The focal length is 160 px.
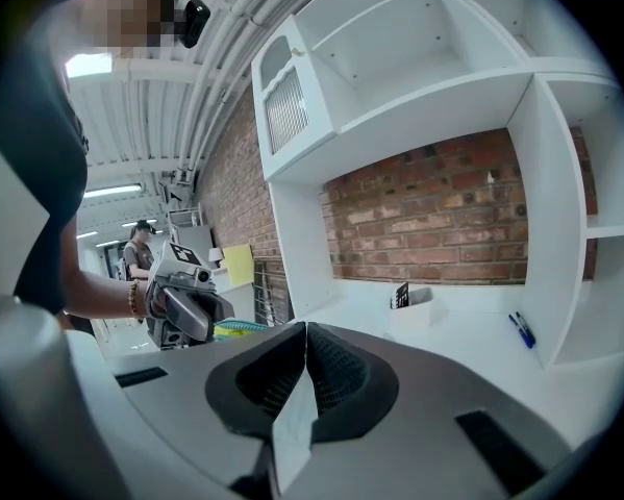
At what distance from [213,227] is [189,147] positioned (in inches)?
52.79

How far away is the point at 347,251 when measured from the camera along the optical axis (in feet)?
2.347

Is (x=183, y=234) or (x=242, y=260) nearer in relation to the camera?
(x=242, y=260)

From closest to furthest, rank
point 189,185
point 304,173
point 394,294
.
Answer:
point 394,294 → point 304,173 → point 189,185

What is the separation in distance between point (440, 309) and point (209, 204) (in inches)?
112.23

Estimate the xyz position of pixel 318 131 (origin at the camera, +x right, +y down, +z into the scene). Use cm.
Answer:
(1.5, -27.0, 31.1)

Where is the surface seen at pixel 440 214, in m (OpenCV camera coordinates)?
(0.423, -0.118, 0.433)

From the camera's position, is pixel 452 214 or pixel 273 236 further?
pixel 273 236

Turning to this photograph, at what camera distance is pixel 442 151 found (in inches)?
14.84

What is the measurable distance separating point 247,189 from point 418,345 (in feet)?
4.793

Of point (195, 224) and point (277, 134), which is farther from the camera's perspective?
point (195, 224)

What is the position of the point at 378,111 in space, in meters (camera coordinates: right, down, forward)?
(0.129, -0.262, 0.230)

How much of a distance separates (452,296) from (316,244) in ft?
1.686

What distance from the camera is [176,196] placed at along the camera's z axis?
2761mm

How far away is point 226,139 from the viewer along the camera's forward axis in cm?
144.1

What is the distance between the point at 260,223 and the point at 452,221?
1168mm

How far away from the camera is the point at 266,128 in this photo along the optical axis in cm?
44.4

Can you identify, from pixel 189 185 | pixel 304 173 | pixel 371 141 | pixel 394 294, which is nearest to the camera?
pixel 371 141

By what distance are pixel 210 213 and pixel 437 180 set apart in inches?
107.70

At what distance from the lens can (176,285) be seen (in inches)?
7.02

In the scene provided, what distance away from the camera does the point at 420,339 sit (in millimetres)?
323

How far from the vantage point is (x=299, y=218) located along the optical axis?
58.7cm

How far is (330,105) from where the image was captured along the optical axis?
0.946 feet
